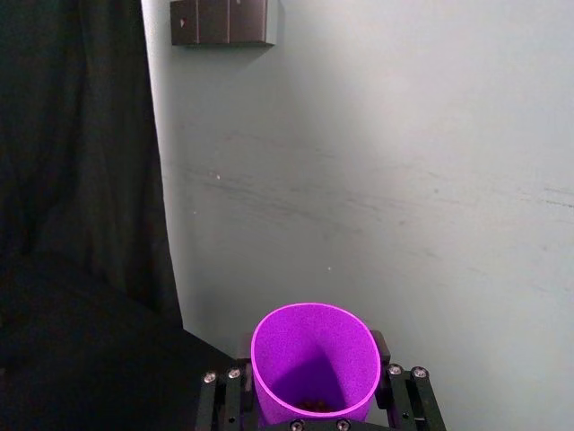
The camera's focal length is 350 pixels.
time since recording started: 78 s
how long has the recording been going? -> it's been going for 78 seconds.
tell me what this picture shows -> it shows a purple cup held between black gripper fingers, with a marked grey surface behind it, dark cloth on the left and a dark brown blocky object near the top.
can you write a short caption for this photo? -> a gripper holds a bright purple cup in front of a scuffed grey surface.
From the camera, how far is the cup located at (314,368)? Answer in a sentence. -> The camera is separated from the cup located at (314,368) by 0.166 m.
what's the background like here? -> a scuffed grey surface and black fabric
